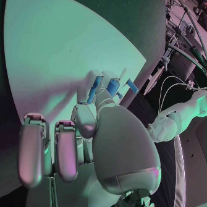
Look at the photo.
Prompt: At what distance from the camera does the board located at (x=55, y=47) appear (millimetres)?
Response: About 68 millimetres.

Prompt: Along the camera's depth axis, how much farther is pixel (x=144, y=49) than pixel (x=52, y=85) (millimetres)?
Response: Estimated 140 millimetres.

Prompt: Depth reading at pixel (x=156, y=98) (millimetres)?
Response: Maybe 2362 millimetres.

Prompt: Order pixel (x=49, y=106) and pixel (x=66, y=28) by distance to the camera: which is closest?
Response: Pixel (x=66, y=28), it seems.

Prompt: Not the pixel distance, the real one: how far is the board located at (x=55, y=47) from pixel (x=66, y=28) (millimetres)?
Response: Roughly 19 millimetres in a straight line.

